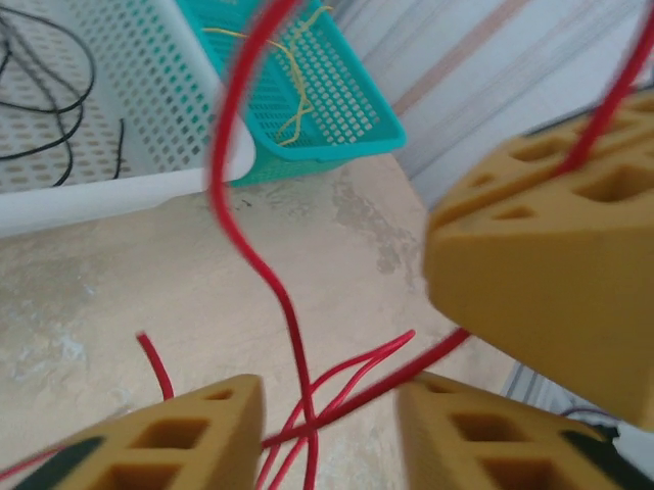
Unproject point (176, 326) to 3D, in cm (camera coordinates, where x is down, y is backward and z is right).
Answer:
(6.7, -31.6, -11.7)

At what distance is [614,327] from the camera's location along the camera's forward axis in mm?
54

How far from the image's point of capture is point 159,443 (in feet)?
0.234

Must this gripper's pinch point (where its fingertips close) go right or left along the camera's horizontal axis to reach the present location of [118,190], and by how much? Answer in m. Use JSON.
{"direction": "left", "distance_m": 0.116}

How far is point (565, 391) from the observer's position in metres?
0.693

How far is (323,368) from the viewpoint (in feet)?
1.274

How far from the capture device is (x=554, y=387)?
0.676 meters

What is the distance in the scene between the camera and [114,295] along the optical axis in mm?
297

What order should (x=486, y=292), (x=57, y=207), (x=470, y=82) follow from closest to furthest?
1. (x=486, y=292)
2. (x=57, y=207)
3. (x=470, y=82)

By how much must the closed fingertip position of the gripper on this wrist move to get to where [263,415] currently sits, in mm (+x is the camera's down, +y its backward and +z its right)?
(8, -2, -15)

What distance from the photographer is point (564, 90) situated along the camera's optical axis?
0.593m

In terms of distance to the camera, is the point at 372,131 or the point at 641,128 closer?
the point at 641,128

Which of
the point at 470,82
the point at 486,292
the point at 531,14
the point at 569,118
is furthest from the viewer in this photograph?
the point at 470,82

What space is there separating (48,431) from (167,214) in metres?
0.187

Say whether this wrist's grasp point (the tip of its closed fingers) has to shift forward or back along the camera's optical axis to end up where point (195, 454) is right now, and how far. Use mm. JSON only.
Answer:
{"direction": "back", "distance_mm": 35}

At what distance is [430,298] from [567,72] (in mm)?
671

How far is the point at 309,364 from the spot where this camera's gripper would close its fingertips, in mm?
298

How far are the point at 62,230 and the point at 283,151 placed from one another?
18.0 cm

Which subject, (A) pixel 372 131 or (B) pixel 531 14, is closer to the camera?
(A) pixel 372 131

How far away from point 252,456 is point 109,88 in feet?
1.264

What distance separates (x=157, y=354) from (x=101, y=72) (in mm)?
266

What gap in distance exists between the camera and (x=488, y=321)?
2.63 inches

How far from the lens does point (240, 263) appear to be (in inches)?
15.18

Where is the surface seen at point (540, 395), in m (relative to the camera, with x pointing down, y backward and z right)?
(0.245, -0.631, 0.348)

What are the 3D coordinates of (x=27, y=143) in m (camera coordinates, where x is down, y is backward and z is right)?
(-0.076, -0.302, -0.227)

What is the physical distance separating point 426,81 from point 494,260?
72.6 centimetres

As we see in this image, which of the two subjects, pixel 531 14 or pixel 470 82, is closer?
pixel 531 14
